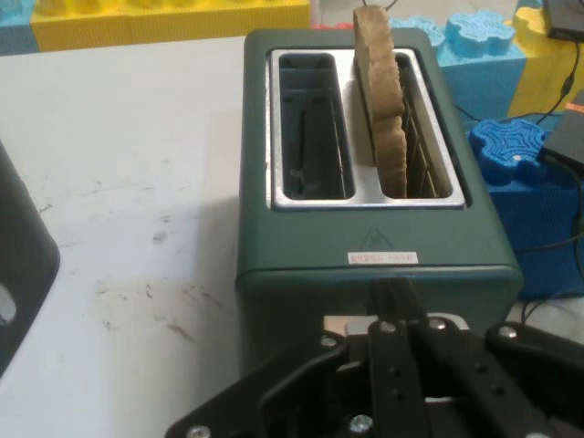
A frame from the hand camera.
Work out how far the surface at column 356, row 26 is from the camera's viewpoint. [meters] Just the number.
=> 0.302
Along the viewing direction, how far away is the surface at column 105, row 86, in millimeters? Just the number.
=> 592
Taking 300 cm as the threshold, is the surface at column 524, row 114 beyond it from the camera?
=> nope
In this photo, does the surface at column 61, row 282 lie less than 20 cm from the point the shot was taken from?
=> nope
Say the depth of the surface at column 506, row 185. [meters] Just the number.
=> 0.846
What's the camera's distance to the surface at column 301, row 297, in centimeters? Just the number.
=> 23.4
